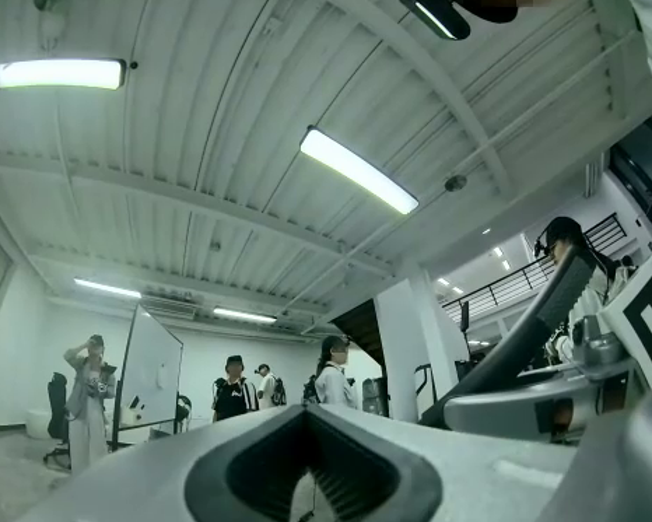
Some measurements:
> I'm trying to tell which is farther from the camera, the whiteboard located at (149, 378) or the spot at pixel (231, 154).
the spot at pixel (231, 154)
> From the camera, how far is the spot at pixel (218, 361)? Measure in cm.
about 351.8 cm
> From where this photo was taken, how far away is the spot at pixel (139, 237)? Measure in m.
about 2.041 m
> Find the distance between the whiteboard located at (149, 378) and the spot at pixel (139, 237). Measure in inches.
about 71.1 in
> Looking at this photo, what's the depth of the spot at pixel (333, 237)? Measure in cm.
about 260.4 cm
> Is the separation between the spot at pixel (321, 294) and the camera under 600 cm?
yes
